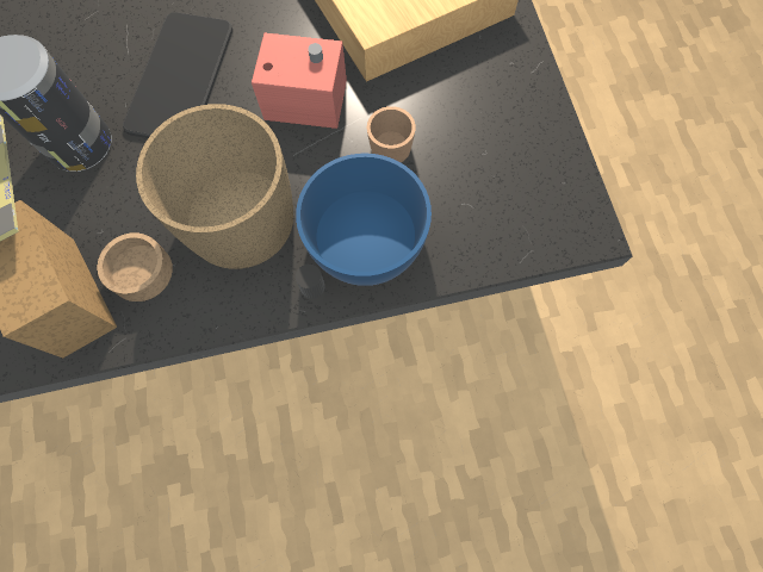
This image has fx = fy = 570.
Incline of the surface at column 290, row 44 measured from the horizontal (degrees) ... 0
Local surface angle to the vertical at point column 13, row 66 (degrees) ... 90
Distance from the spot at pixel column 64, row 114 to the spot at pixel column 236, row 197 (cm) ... 16.3
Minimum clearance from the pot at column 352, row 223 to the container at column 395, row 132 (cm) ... 2.0
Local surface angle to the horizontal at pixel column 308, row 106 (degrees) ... 90
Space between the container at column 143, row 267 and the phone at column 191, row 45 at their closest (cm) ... 11.1
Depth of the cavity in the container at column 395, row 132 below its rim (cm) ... 3.3
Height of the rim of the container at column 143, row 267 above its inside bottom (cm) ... 1.9
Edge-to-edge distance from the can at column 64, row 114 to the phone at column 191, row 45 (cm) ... 1.4
